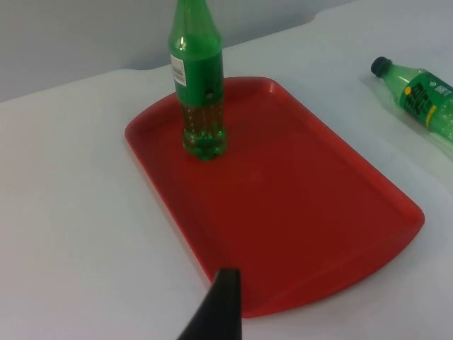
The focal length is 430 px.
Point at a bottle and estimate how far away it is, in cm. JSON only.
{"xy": [194, 39], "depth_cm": 46.5}
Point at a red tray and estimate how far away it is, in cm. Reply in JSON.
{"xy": [291, 209], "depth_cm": 53.0}
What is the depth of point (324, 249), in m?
0.488
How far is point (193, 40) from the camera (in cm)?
46.5
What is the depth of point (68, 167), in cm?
59.2
